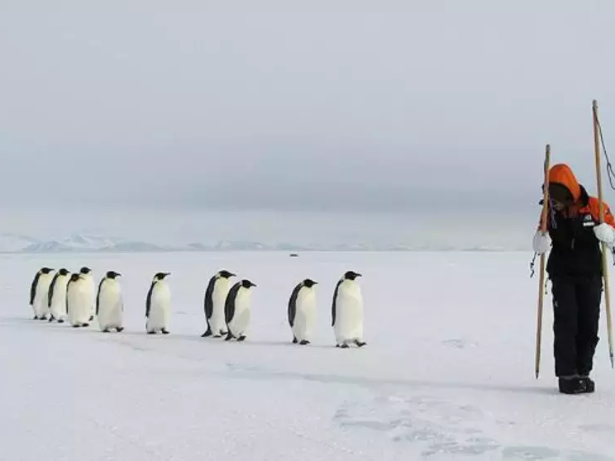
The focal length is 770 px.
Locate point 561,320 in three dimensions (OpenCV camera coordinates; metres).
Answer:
(1.90, 0.67, 5.71)

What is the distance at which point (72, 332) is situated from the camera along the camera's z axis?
11.6 meters

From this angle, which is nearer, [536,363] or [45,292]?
[536,363]

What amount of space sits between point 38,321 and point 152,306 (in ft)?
11.4

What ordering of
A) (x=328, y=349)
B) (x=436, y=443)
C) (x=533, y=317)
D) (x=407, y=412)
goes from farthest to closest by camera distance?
(x=533, y=317) > (x=328, y=349) > (x=407, y=412) > (x=436, y=443)

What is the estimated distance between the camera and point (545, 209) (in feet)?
19.0

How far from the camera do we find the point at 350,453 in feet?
13.2

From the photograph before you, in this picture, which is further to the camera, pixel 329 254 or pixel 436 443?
pixel 329 254

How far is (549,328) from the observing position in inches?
445

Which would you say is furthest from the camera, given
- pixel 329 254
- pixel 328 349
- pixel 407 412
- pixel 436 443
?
pixel 329 254

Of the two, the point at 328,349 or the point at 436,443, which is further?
the point at 328,349

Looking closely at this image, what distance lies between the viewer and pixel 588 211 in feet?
18.9

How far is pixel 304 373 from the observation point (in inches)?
272

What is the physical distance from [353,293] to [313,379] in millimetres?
3164

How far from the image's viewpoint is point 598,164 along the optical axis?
19.3 ft

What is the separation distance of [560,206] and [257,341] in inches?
207

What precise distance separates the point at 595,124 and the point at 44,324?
1011cm

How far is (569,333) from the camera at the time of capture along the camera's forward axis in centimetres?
565

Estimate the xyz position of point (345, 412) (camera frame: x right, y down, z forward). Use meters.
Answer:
(0.25, 1.20, 5.04)

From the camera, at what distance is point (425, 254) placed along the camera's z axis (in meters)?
75.8

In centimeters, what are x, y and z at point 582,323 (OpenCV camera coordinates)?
(207, 70, 573)

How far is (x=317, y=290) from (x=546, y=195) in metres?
16.5

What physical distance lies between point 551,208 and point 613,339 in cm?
463
